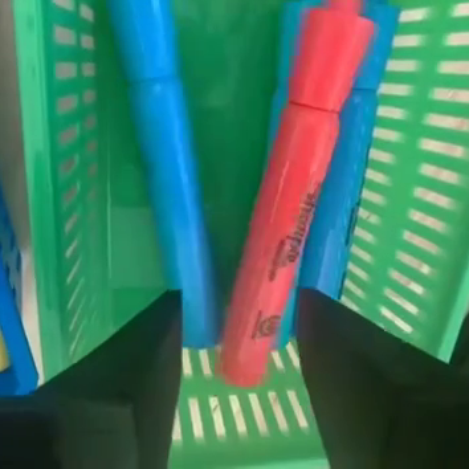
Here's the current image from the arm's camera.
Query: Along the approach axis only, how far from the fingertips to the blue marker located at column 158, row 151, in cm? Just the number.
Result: 2.6
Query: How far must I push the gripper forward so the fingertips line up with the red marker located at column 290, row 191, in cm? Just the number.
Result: 2.0
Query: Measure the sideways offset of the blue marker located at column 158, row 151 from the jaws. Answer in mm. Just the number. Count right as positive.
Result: -23
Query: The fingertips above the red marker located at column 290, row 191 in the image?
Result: no
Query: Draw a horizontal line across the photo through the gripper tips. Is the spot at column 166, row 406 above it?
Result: no
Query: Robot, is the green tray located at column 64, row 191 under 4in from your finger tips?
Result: yes
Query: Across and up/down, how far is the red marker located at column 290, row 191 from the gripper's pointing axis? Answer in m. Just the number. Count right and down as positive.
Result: +0.014, -0.025
